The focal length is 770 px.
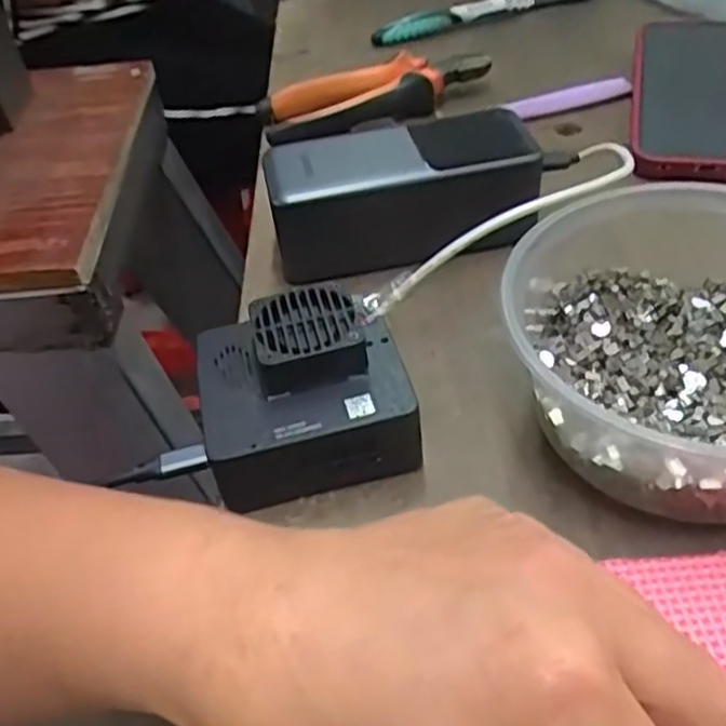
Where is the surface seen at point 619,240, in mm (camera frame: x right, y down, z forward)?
(106, -50, 317)

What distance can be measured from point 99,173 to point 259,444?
14.23 inches

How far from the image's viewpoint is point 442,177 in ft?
1.195

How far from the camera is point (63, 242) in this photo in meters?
0.494

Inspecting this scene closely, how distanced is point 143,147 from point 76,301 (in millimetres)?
211

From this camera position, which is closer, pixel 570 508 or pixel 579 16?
pixel 570 508

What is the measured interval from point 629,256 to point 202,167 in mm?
793

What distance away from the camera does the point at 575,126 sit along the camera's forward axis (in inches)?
18.92

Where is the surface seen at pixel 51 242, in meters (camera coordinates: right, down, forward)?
(-0.201, -0.078, 0.496)

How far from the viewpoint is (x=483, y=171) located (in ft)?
1.186

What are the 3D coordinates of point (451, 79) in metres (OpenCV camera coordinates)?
(0.057, -0.184, 0.500)

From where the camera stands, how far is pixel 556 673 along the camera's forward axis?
14.5 centimetres

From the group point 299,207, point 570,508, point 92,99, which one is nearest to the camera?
point 570,508

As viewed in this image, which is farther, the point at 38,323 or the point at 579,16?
the point at 579,16

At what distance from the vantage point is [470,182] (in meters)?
0.364

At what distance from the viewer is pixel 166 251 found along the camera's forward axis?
822 millimetres

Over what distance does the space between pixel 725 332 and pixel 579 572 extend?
0.179 m

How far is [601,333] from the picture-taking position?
30.7 centimetres

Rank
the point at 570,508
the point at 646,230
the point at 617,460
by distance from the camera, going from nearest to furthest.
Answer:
the point at 617,460, the point at 570,508, the point at 646,230

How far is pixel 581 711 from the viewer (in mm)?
142

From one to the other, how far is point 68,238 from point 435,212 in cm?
25.9

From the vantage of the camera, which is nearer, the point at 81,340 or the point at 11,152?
the point at 81,340

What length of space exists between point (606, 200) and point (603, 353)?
0.198ft
